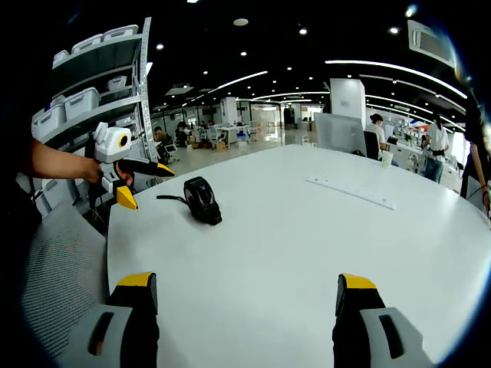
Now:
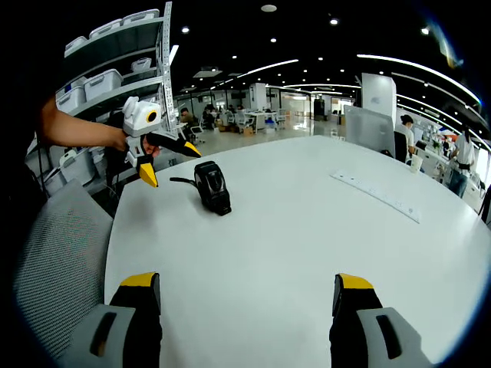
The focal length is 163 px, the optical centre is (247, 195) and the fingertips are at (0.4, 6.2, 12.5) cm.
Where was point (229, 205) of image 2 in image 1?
[219, 215]
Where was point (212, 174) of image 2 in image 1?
[202, 188]
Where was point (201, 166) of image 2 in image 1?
[190, 182]
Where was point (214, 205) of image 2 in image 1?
[206, 217]
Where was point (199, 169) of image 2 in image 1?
[188, 184]
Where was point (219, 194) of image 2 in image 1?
[210, 206]
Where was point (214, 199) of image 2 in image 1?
[205, 211]
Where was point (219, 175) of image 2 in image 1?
[208, 188]
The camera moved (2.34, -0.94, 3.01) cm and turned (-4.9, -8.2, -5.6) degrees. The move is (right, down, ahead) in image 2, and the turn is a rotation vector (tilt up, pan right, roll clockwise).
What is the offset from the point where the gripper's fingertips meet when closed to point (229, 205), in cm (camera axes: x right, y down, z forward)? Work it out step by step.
In image 1: (219, 215)
Lens distortion: small
With the camera's turn undone = (219, 215) rotated by (4.9, 8.2, 5.6) degrees = (242, 199)
Disparity in x = 242 - 229 = 13 px
Pixels from centre = 242 - 247 = -5 px
Depth = (focal length · move right - pixels from centre · move ahead) / disparity = (163 · 2.34 - (-5) · 3.01) / 13 = (381.42 - (-15.05)) / 13 = 396.47 / 13 = 30.5 cm
Right of the camera = (x - centre x) · depth / focal length = (229 - 247) · 30.5 / 163 = -3.4 cm
Down from the camera = (y - centre y) · depth / focal length = (205 - 195) · 30.5 / 163 = 1.9 cm
From the fingertips = (right, down, depth) - fingertips = (-3.4, 1.9, 30.5) - (0.4, 6.2, 12.5) = (-3.8, -4.3, 18.0) cm
Is that point where the fingertips would close? no
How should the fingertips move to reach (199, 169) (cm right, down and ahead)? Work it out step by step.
In image 1: (188, 184)
Lens distortion: small
With the camera's turn undone = (188, 184) rotated by (4.9, 8.2, 5.6) degrees = (215, 166)
Disparity in x = 215 - 199 = 16 px
Pixels from centre = 215 - 247 = -32 px
Depth = (focal length · move right - pixels from centre · move ahead) / disparity = (163 · 2.34 - (-32) · 3.01) / 16 = (381.42 - (-96.32)) / 16 = 477.74 / 16 = 29.9 cm
Right of the camera ≈ -9.3 cm
Down from the camera ≈ -5.1 cm
From the fingertips = (right, down, depth) - fingertips = (-9.3, -5.1, 29.9) - (0.4, 6.2, 12.5) = (-9.7, -11.3, 17.4) cm
Is that point where the fingertips would close? no
